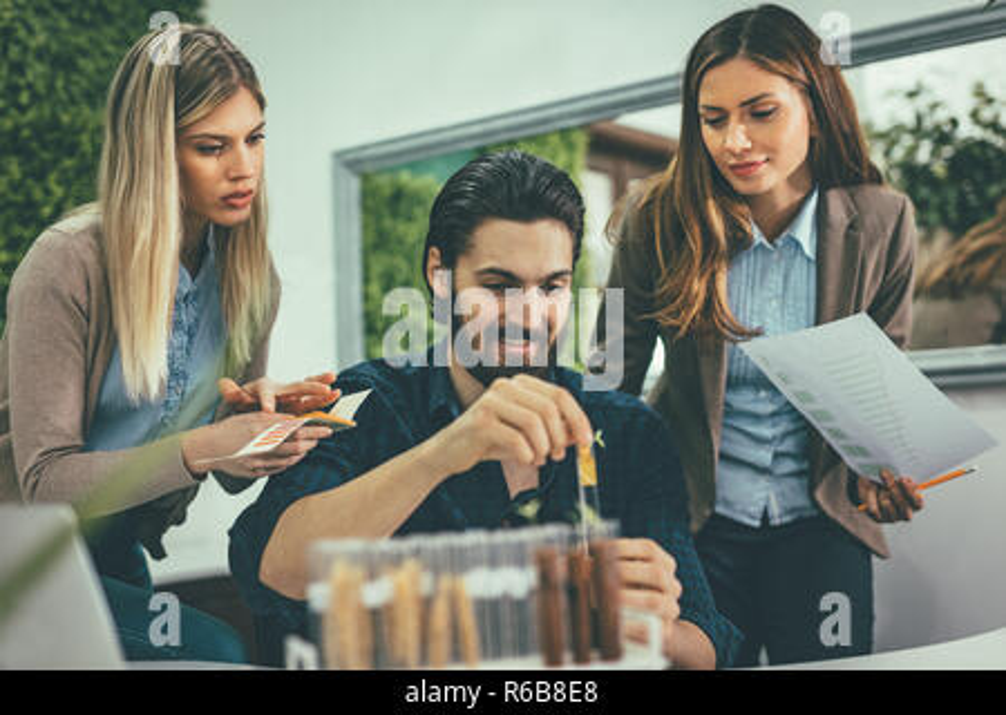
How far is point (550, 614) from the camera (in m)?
1.154
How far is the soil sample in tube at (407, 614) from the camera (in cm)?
112.4
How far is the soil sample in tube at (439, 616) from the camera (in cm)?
113.2
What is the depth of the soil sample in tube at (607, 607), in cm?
117.2
